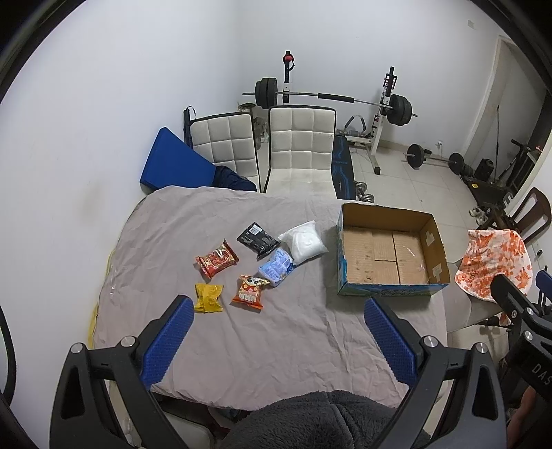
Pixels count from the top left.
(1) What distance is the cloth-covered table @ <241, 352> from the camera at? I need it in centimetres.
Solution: 45.9
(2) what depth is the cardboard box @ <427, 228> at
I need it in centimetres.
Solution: 58.9
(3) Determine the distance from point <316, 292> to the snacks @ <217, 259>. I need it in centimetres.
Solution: 29.1
